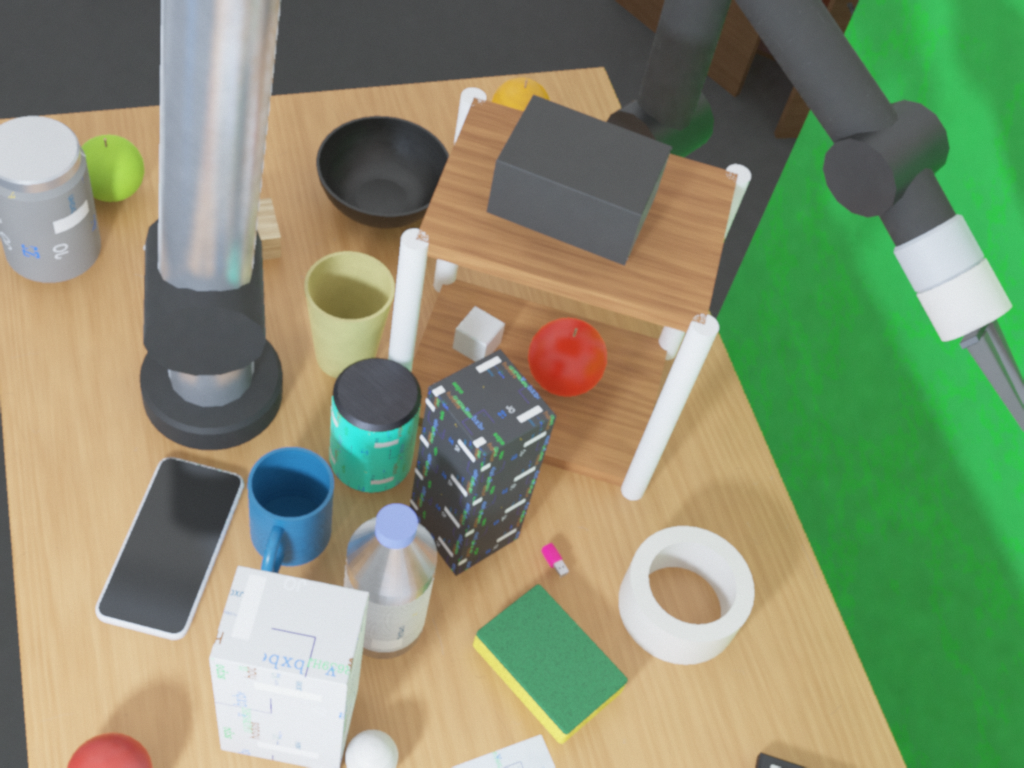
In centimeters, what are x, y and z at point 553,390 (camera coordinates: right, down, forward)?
(3.8, 0.6, 119.1)

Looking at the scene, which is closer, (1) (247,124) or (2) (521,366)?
(1) (247,124)

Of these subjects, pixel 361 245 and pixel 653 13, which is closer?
pixel 361 245

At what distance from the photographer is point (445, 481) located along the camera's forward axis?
103.9 centimetres

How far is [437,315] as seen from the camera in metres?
1.253

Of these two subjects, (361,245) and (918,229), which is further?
(361,245)

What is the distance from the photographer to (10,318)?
1.201m

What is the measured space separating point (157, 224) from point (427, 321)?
30.2 centimetres

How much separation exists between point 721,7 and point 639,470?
403 millimetres

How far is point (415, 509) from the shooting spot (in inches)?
44.33

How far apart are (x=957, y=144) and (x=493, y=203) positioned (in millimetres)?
647

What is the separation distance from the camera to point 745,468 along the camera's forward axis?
1.222 metres

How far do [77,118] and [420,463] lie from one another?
57.9cm

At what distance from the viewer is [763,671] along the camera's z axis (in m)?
1.109

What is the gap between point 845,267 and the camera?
5.458ft

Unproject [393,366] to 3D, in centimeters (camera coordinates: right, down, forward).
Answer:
(-10.0, -1.5, 109.7)

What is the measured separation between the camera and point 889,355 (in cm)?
159.5
